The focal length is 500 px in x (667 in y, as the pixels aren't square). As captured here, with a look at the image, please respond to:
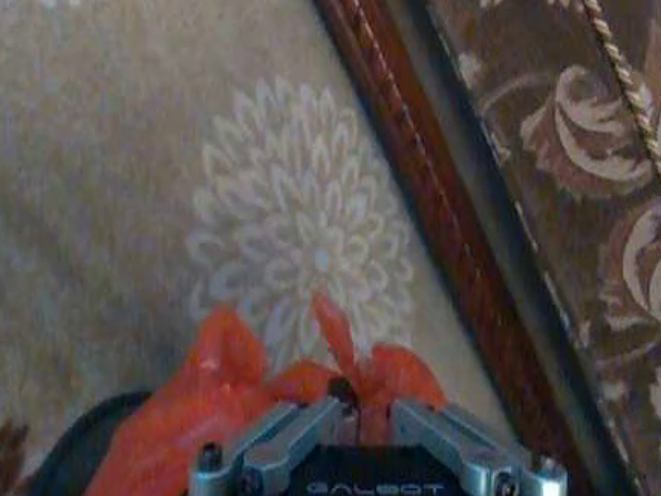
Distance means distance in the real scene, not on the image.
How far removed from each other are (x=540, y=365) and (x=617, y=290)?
0.263 meters

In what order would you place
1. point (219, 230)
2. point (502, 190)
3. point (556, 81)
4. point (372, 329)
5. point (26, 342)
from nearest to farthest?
point (26, 342) → point (556, 81) → point (219, 230) → point (502, 190) → point (372, 329)

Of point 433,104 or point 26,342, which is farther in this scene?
point 433,104

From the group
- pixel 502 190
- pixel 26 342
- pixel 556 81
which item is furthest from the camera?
pixel 502 190

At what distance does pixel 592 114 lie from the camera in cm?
55.4

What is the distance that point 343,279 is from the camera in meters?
0.795

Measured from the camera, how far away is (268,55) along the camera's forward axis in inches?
29.89

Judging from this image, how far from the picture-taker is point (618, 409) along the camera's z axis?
0.694 meters

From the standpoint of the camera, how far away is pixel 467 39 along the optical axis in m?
0.573

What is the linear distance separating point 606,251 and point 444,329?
37.7 cm

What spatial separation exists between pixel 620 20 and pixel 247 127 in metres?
0.473

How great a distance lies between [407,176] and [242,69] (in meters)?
0.289

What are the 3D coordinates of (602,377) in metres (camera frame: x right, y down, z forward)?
(0.375, 0.133, 0.684)

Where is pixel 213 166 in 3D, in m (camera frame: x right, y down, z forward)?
(-0.156, -0.083, 0.664)

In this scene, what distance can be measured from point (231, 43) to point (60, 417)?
0.429 m

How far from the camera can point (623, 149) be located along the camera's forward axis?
0.558 metres

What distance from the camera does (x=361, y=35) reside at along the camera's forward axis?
732 mm

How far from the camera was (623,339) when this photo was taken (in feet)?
2.131

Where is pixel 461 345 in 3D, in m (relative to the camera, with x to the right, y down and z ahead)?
(0.257, 0.142, 0.978)

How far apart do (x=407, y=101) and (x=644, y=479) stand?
0.543 metres

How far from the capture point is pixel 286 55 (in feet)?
2.570

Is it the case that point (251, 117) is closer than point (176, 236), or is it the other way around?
point (176, 236)
